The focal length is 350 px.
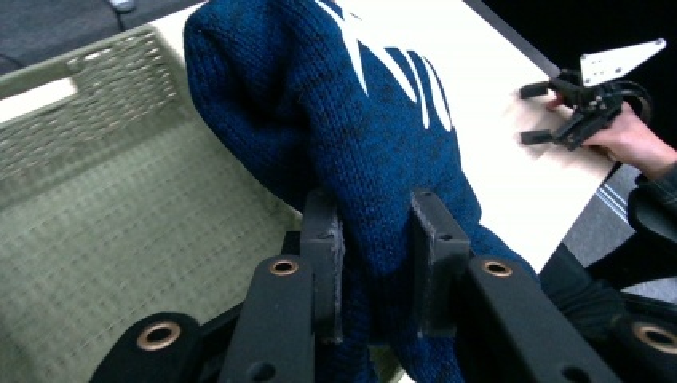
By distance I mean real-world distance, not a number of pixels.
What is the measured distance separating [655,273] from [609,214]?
3.181 ft

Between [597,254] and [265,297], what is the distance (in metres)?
1.607

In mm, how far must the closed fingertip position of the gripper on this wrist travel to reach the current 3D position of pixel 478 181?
424

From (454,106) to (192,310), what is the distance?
45.6cm

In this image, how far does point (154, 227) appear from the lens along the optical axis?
0.366m

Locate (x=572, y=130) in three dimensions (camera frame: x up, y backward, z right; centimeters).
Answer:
(8.9, -49.2, 33.5)

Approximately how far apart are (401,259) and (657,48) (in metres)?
0.565

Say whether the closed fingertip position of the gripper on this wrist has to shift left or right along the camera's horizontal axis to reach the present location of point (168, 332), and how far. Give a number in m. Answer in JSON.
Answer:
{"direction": "left", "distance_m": 0.038}

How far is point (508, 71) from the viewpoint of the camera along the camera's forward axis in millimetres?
603

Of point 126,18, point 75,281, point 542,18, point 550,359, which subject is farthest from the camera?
point 126,18

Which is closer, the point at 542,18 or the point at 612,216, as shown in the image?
the point at 542,18

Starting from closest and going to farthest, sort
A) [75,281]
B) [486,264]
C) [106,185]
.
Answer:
1. [486,264]
2. [75,281]
3. [106,185]

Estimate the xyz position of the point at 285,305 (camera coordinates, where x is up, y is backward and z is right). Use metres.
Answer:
(-0.020, -0.060, -0.009)

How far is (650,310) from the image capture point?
1.733 feet

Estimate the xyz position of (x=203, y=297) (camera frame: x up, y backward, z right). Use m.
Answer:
(-0.107, -0.349, -0.137)

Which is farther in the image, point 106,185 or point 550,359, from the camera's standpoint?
point 106,185

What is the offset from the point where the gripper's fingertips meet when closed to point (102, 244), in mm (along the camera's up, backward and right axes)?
(-46, -235, -248)

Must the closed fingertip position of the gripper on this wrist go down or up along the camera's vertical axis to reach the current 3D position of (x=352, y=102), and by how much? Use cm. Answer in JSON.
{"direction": "up", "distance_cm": 3.0}

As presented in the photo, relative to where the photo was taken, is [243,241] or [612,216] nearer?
[243,241]

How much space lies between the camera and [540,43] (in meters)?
0.773

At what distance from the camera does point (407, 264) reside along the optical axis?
91 millimetres

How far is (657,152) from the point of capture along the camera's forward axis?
19.40 inches

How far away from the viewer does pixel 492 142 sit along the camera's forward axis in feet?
1.733

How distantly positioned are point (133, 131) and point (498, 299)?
44.3 centimetres

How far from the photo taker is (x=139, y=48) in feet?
1.120

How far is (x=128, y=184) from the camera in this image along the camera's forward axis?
1.241ft

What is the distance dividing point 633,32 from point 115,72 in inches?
33.99
